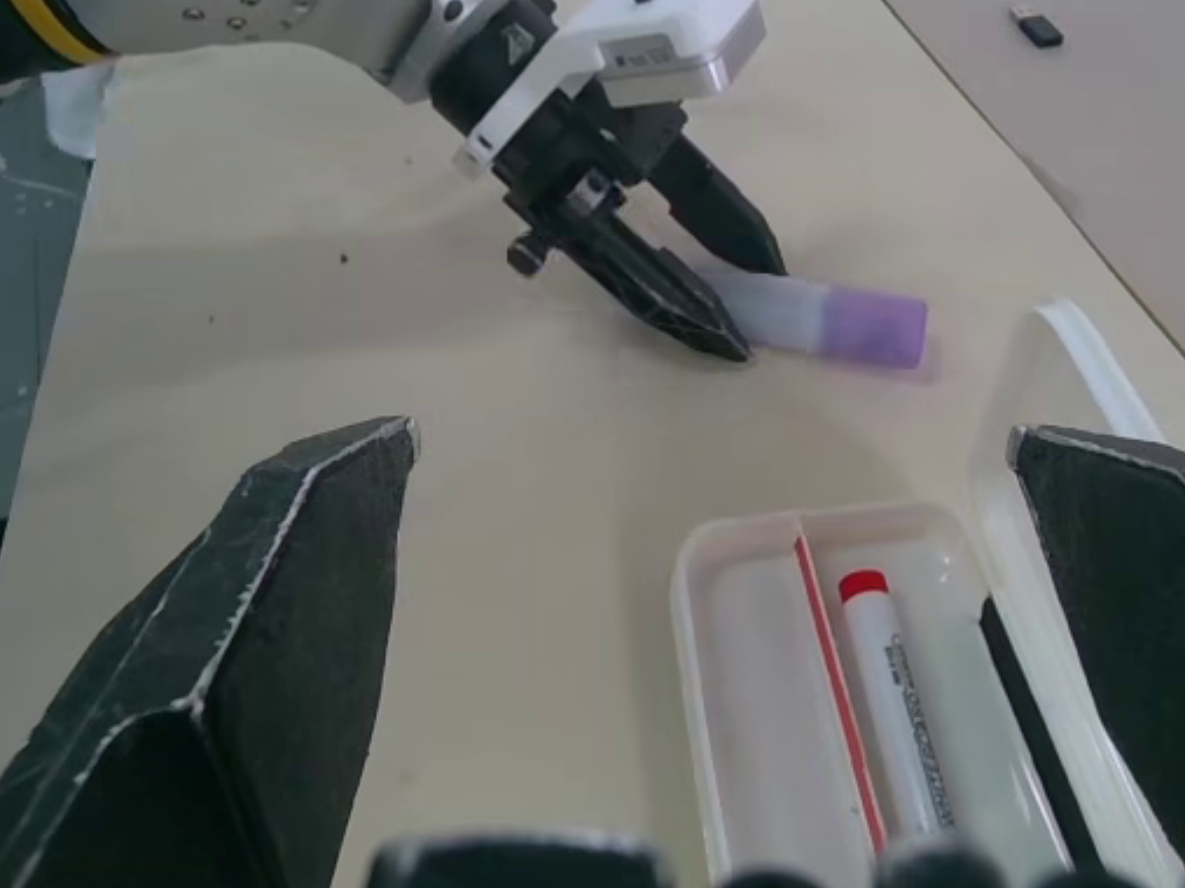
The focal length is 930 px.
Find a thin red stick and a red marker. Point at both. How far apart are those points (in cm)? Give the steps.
Thin red stick: at (835, 683), depth: about 24.6 cm
Red marker: at (896, 706), depth: about 24.2 cm
Offset across the image: about 1.6 cm
Depth offset = 24.6 - 24.2 = 0.4 cm
Total distance = sqrt(offset across the image^2 + depth offset^2) = sqrt(1.6^2 + 0.4^2) = 1.6 cm
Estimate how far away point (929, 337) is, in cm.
33.1
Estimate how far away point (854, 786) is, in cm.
22.9
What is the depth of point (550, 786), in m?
0.230
